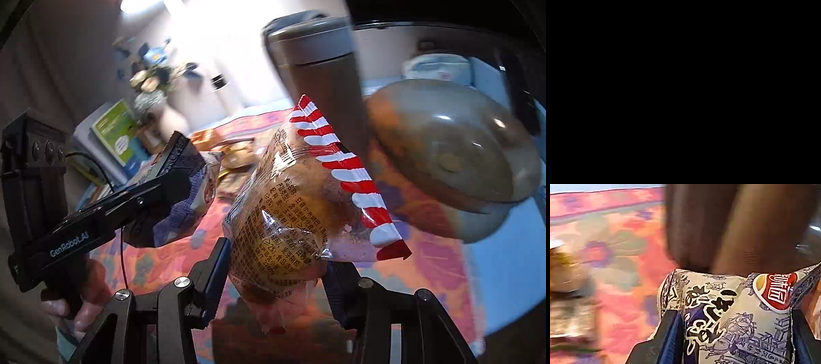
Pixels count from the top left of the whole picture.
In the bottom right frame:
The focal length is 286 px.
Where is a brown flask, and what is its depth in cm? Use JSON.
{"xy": [773, 200], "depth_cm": 21.4}
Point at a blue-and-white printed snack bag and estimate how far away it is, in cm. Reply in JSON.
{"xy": [731, 362], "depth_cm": 9.2}
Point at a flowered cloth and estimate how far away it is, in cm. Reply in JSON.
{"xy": [615, 223], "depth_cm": 36.2}
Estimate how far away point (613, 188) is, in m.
0.415
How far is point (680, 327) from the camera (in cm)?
10.7
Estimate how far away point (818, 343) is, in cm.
9.2
